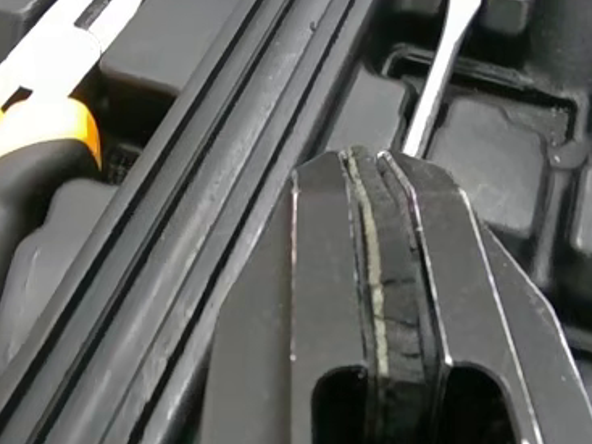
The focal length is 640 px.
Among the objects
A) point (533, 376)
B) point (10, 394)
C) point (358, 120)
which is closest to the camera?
point (533, 376)

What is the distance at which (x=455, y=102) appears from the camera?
12.0 centimetres

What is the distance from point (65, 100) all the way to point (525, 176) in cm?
8.9

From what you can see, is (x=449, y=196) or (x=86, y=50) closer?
(x=449, y=196)

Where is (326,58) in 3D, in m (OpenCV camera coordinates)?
(0.006, -0.033, 0.126)

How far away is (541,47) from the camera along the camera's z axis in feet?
0.461

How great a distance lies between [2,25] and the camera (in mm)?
141

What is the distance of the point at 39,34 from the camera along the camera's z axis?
13.9 centimetres

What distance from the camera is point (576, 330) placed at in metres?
0.107

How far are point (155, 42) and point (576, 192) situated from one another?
89mm

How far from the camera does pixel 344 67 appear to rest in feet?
0.409

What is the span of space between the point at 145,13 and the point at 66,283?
0.221 ft

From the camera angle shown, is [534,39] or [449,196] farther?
[534,39]

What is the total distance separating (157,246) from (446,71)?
2.62 inches

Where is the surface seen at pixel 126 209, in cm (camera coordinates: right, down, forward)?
(-2.7, -0.2, 10.4)

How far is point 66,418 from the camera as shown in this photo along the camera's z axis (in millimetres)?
90

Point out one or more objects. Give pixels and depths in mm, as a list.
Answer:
- flat screwdriver (442, 58): 128 mm

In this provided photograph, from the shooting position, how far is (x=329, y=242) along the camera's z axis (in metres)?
0.066
